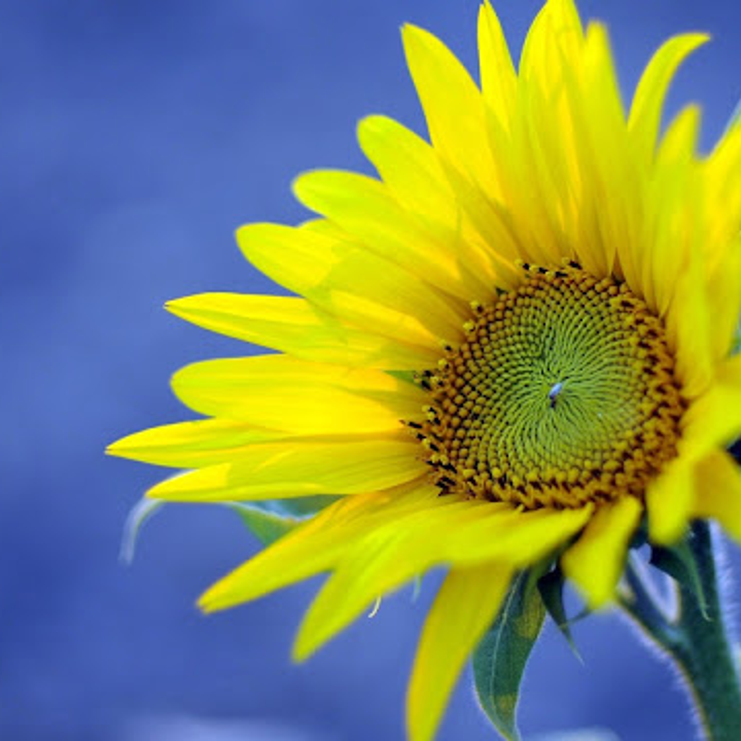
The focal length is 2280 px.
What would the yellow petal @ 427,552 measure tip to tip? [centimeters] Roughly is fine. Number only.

6

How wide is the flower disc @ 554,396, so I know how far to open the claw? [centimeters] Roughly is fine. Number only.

6

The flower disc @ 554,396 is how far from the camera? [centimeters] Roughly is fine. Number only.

52

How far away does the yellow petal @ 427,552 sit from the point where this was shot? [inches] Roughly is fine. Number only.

18

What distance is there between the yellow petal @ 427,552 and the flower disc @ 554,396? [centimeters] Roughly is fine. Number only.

8

